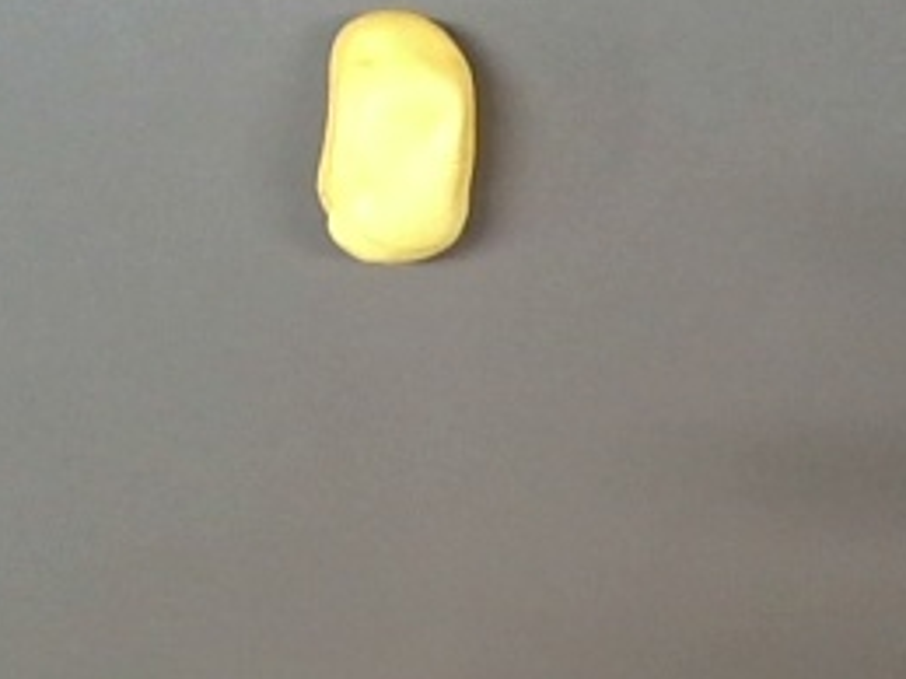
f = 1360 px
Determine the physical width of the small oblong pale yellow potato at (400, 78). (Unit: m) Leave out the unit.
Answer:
0.055
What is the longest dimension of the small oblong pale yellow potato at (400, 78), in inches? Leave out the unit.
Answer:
3.6
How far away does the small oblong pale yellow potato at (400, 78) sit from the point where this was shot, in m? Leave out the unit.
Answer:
0.494
